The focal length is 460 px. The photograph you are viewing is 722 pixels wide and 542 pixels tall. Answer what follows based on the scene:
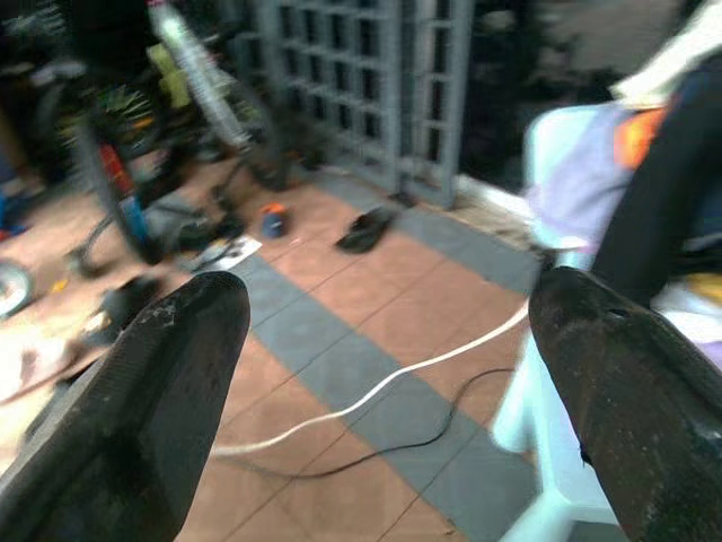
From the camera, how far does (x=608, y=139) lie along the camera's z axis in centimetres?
43.9

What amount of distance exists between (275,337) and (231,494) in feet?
1.214

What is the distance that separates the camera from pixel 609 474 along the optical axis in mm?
74

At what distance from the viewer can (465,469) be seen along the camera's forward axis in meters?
0.871

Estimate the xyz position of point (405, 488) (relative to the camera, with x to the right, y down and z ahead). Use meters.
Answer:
(0.075, 0.406, 0.855)

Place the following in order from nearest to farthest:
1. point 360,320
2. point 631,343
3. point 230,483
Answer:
point 631,343 < point 230,483 < point 360,320

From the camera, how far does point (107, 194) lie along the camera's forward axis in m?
1.098

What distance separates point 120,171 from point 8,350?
0.534 meters

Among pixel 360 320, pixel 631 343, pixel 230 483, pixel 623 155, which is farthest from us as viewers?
pixel 360 320

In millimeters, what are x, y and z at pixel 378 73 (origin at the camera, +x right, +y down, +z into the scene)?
(38, -582, 1336)

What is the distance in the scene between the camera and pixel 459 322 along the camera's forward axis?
1.122 meters

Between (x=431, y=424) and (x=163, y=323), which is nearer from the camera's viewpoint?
(x=163, y=323)

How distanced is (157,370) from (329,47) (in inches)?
59.66

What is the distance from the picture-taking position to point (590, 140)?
0.459 m

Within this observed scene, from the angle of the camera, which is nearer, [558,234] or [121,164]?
[558,234]

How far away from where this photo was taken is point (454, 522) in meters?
0.813

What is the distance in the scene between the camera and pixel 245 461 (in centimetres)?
89.9

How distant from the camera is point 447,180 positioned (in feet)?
4.421

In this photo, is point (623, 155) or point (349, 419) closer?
point (623, 155)

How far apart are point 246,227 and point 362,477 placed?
0.860 m

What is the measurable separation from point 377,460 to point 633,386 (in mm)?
897

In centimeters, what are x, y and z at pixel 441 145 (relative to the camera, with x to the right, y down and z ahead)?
(22.9, -38.2, 137.1)

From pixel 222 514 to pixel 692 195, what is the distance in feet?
2.862
